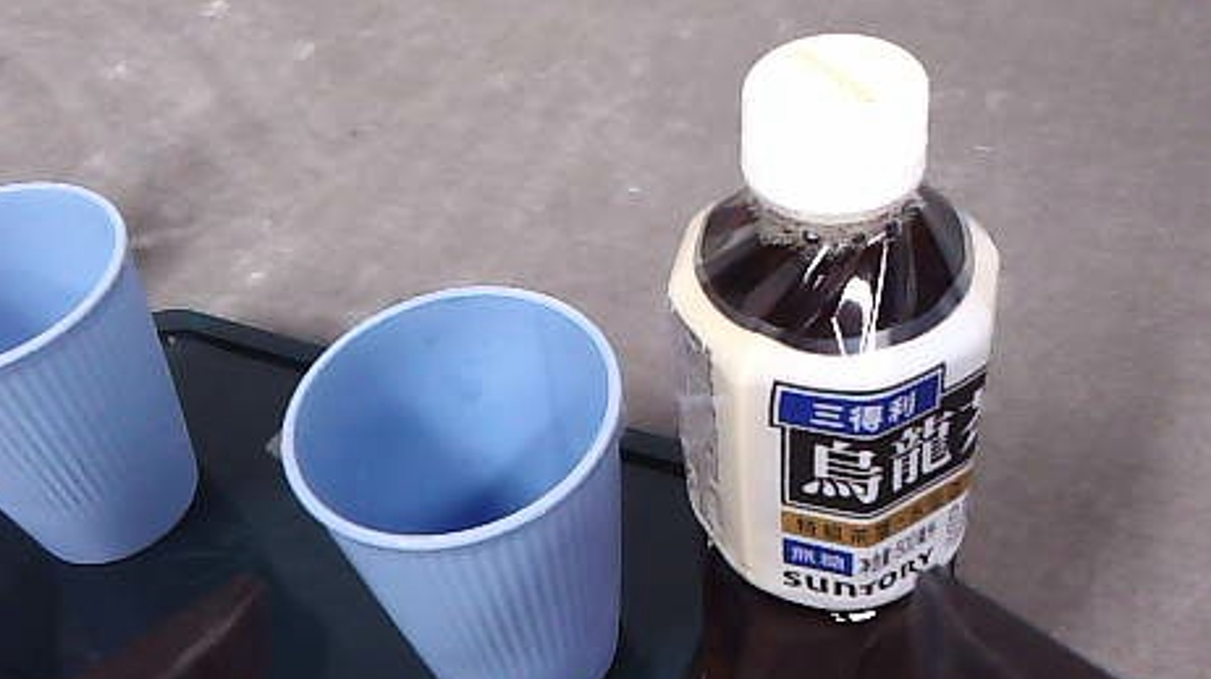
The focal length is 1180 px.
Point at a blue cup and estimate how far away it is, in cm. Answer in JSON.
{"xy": [452, 431], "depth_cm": 33.9}
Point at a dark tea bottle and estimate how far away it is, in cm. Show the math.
Pixel: (832, 287)
Endpoints: (683, 400), (977, 433)
Apparent size = √((977 - 683)² + (433 - 400)²) = 296 px
Physical size ≈ 5.5 cm
Depth = focal length · physical size / apparent size = 1180 · 5.5 / 296 = 21.9 cm
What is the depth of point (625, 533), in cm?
38.1
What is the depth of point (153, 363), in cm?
36.7
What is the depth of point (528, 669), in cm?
30.9
